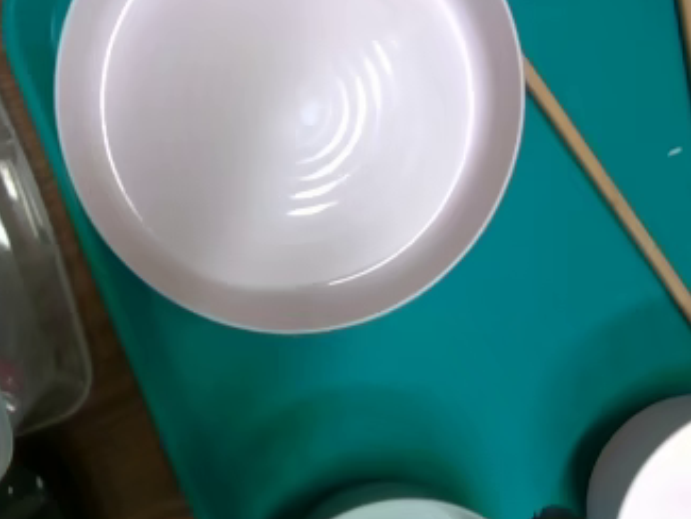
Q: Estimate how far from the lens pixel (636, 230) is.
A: 316mm.
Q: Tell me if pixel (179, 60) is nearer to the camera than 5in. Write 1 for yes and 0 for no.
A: 0
